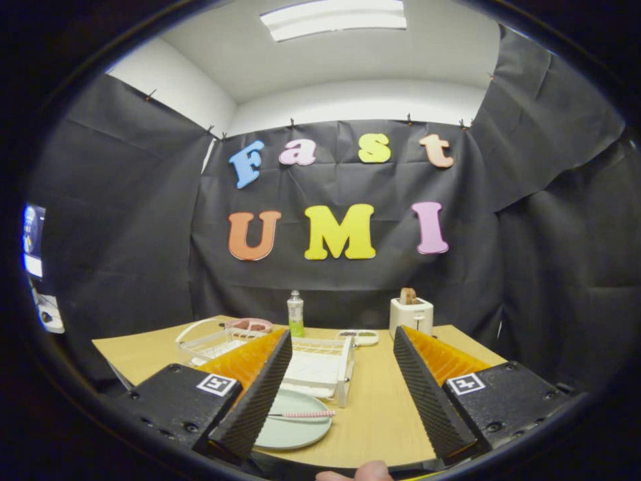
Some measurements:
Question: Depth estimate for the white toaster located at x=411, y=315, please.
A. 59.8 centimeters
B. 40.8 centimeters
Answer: A

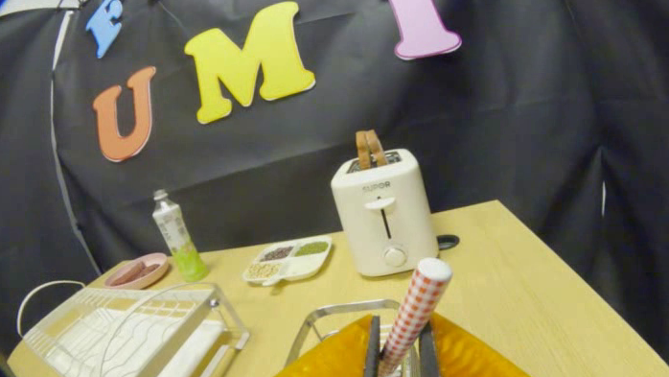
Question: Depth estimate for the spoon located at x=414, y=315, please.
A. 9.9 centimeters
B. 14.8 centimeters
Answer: A

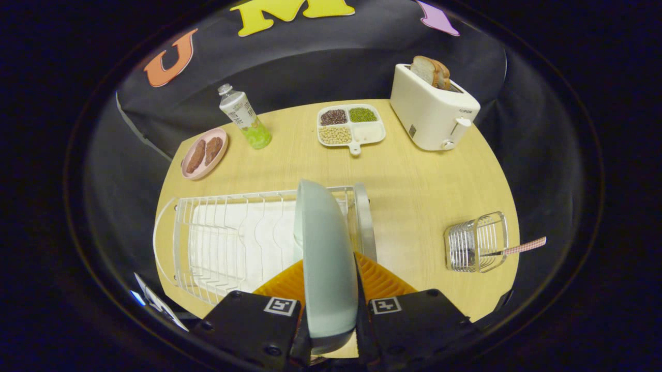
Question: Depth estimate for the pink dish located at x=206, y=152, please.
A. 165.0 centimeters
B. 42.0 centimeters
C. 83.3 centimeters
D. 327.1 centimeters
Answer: B

